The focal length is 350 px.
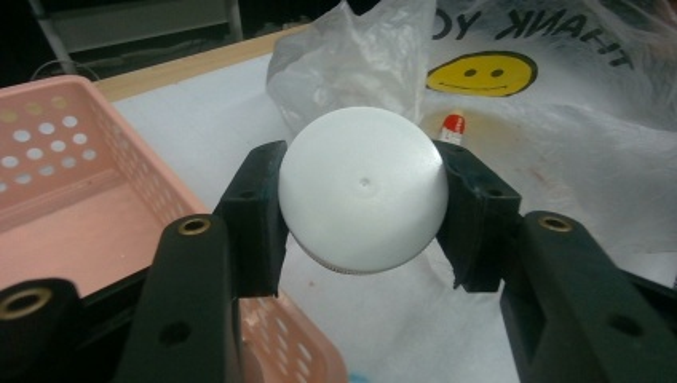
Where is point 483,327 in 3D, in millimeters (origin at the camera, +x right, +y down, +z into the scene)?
(94, 89, 225)

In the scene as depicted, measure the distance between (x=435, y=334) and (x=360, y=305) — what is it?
51 mm

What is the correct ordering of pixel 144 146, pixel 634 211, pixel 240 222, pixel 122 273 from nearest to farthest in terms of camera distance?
pixel 240 222 → pixel 144 146 → pixel 122 273 → pixel 634 211

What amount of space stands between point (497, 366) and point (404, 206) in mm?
188

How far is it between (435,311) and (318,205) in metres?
0.186

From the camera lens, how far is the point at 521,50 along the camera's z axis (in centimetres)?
31.0

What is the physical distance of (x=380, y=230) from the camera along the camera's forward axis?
0.074 meters

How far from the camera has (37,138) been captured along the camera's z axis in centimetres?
25.0

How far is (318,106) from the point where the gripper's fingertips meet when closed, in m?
0.044

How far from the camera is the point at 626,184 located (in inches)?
13.06

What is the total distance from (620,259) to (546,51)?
0.186 m

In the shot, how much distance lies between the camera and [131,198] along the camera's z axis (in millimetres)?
277

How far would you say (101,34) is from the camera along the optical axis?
4.538 feet

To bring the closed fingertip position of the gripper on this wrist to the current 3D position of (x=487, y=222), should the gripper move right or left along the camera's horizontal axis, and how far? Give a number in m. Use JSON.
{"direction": "right", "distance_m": 0.023}

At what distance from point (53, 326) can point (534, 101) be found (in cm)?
49.4

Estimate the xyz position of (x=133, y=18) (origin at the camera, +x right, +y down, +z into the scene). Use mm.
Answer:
(-856, -724, 1430)

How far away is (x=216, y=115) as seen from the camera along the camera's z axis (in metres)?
0.369

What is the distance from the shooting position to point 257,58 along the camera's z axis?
476 millimetres

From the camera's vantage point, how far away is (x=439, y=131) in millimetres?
359

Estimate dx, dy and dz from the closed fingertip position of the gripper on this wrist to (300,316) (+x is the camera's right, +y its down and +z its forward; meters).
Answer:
(-0.020, 0.054, 0.029)

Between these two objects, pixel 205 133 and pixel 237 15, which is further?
pixel 237 15

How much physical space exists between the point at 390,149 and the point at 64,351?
0.069 metres

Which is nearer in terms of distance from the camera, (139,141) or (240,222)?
(240,222)

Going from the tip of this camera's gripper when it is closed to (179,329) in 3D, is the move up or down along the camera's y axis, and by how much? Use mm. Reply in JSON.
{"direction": "down", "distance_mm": 23}

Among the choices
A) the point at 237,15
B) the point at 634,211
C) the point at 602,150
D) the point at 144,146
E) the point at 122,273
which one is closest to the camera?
the point at 144,146

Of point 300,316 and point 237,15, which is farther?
point 237,15

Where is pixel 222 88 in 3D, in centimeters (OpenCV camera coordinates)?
(-13.7, -12.3, 40.9)
